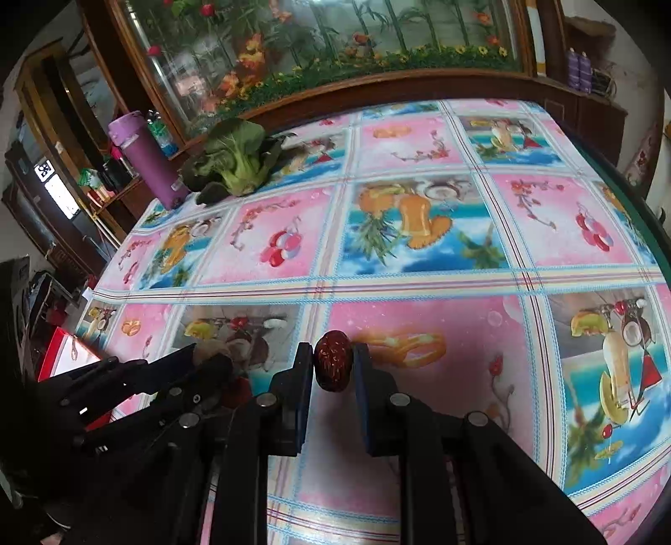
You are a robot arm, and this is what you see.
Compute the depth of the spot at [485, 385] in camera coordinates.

11 cm

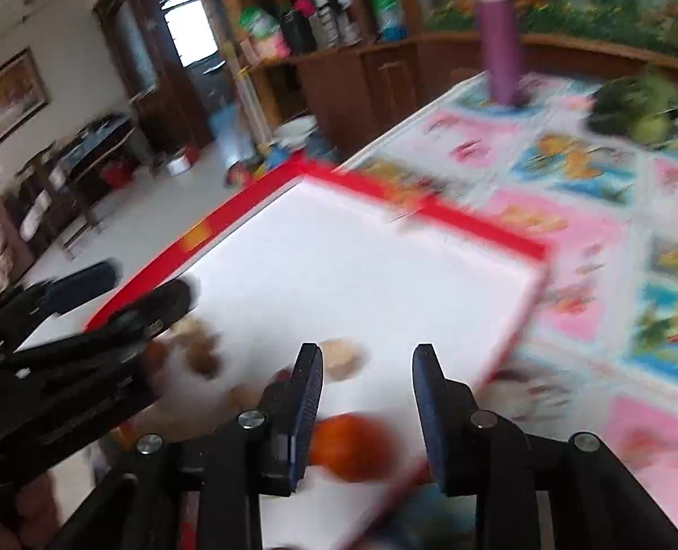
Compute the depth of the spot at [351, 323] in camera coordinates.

22 cm

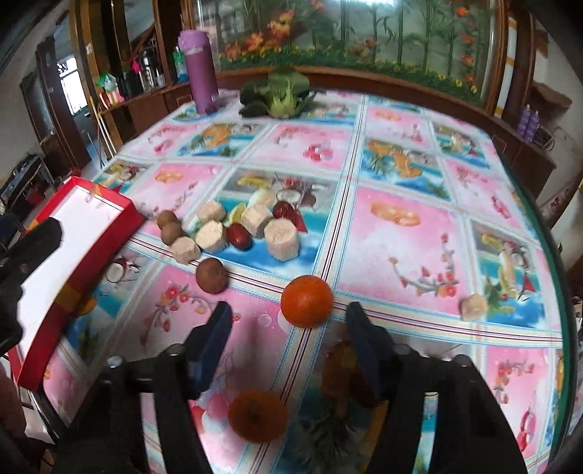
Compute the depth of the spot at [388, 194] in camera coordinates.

23 cm

